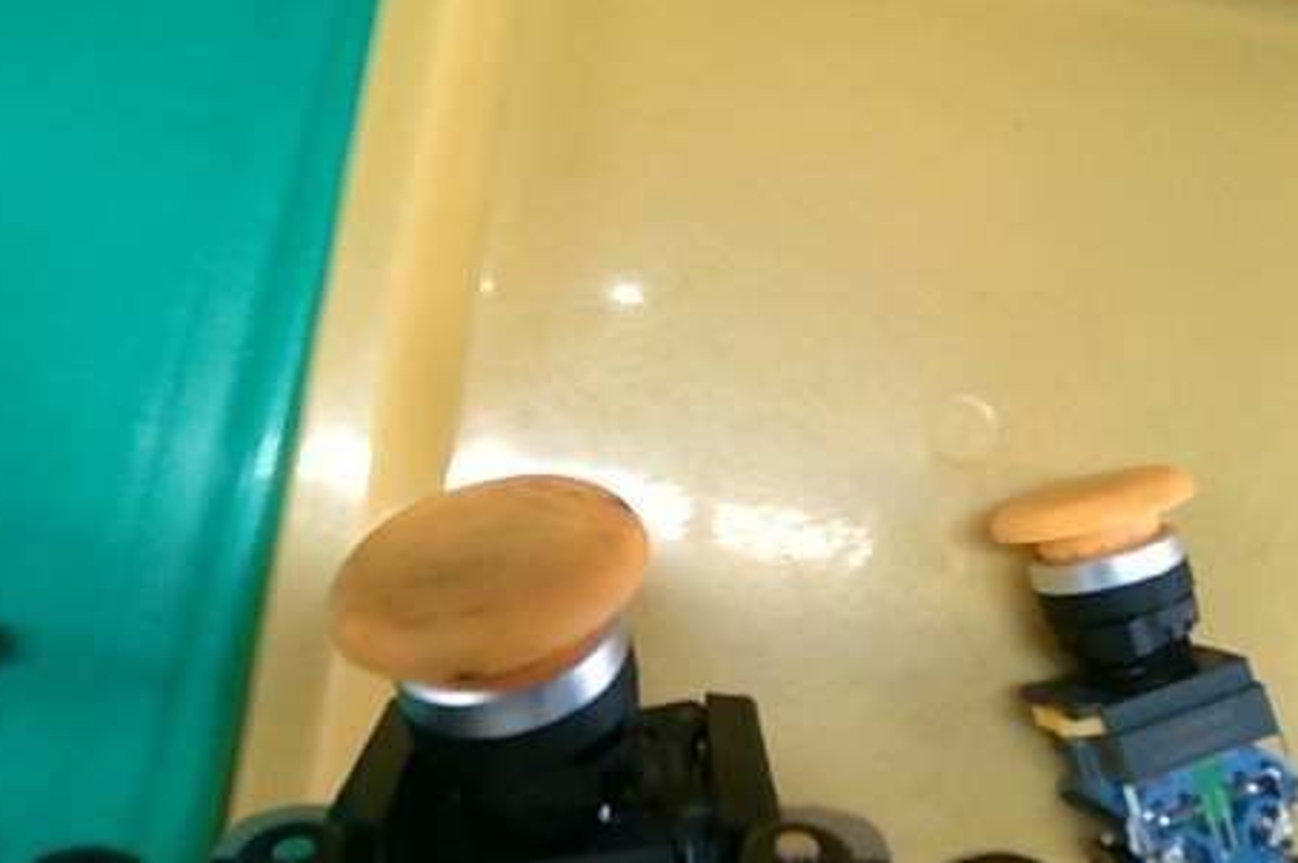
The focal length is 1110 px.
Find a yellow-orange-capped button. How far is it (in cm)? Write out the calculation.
Pixel: (1096, 515)
Endpoints: (994, 535), (1188, 499)
Apparent span = sqrt((1188 - 994)**2 + (535 - 499)**2) = 197 px
Actual span ~ 3.7 cm
Depth = focal length * actual span / apparent span = 1110 * 3.7 / 197 = 20.8 cm
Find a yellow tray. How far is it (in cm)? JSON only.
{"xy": [876, 147], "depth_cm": 25.1}
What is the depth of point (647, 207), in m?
0.243
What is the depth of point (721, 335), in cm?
24.0
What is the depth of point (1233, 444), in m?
0.247
